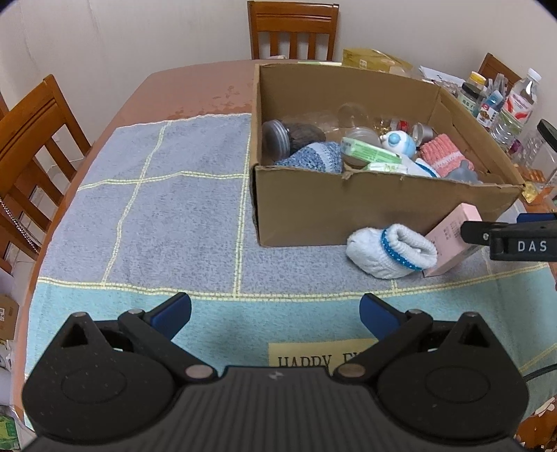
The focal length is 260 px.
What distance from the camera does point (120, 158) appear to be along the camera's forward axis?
0.342 meters

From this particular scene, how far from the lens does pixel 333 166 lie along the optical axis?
0.275m

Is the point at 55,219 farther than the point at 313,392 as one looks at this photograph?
Yes

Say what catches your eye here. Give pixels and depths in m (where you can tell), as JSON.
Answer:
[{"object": "pink carton", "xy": [452, 239], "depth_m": 0.192}, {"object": "brown table", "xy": [195, 87], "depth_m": 0.479}, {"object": "cardboard box", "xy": [348, 208], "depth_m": 0.202}, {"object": "blue-grey checked towel", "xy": [156, 216], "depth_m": 0.278}, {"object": "blue band", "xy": [391, 250]}]

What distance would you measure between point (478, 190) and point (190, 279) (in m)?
0.283

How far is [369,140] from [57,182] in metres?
2.018

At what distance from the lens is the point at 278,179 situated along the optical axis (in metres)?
0.178

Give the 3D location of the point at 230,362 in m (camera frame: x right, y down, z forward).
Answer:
(-0.038, 0.109, 0.198)

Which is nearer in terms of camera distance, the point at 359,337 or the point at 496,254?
the point at 496,254

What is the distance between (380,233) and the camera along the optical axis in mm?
215

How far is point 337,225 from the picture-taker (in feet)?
0.737

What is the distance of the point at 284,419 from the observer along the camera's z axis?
4.2cm

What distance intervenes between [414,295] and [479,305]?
0.093 m

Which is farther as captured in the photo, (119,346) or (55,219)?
(55,219)

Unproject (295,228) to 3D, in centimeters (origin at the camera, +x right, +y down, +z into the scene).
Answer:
(1.7, -0.5, 22.8)

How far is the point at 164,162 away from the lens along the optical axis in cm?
33.1

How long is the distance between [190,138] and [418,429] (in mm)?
403

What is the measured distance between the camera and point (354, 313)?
22.3 cm
